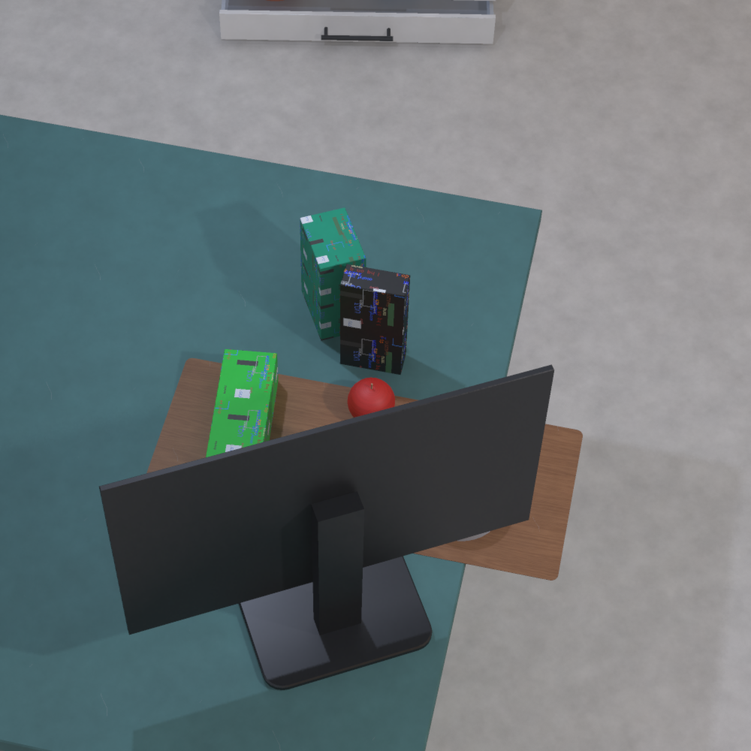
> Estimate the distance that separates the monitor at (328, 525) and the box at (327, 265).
Around 48 cm.
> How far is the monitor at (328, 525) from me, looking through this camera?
Around 198 cm.
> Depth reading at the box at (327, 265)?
Around 234 cm.
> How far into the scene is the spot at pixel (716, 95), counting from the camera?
Around 381 cm.
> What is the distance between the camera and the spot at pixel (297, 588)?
Around 222 cm.
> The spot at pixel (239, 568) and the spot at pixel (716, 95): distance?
Around 216 cm.
